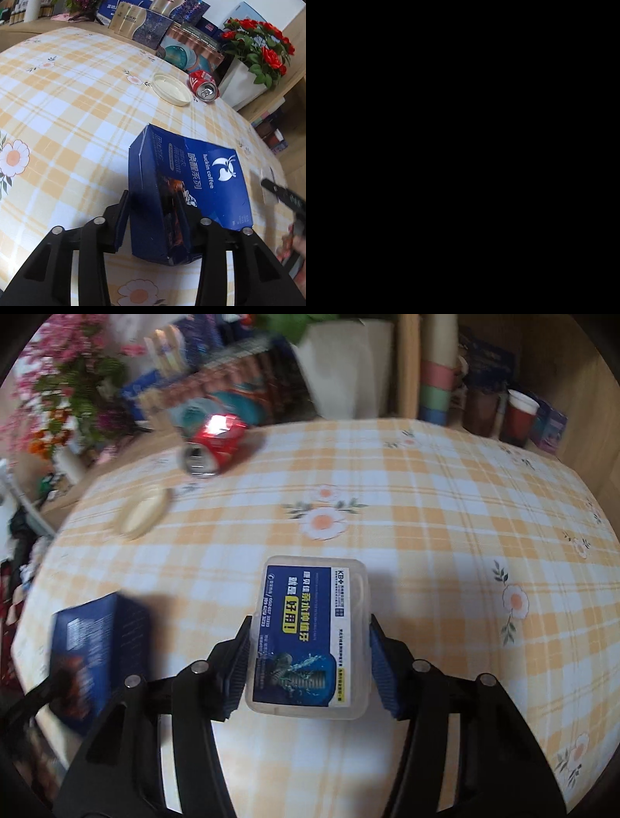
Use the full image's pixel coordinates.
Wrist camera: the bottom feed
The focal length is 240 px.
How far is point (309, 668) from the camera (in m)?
0.092
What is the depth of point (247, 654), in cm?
9.4
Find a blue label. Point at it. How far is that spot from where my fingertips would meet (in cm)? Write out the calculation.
Where the fingertips would meet: at (312, 629), depth: about 12.9 cm
Blue label: at (310, 631), depth: about 10.0 cm
Ahead = object depth - fingertip depth = 10.0 - 12.9 = -2.9 cm
Right of the fingertips: about -0.1 cm
Down from the fingertips: about -0.7 cm
Straight-line distance = sqrt(ahead^2 + right^2 + down^2) = sqrt((-2.9)^2 + (-0.1)^2 + (-0.7)^2) = 3.0 cm
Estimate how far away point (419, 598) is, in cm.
15.0
